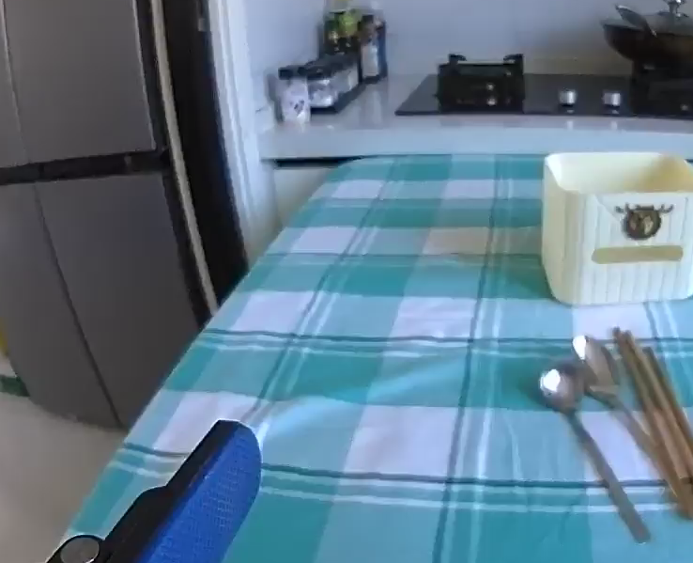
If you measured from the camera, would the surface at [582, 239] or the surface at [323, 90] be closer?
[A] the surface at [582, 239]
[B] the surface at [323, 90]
A

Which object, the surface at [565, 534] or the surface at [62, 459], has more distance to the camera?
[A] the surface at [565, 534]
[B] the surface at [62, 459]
B

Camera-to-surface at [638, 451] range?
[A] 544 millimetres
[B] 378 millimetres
B

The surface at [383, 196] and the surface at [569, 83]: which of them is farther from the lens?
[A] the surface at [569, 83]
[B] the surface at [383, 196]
A

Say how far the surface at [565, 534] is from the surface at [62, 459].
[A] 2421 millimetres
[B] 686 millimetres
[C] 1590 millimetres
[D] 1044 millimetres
C

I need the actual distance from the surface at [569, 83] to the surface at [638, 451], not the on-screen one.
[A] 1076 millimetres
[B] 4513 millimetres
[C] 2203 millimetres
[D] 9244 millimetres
A

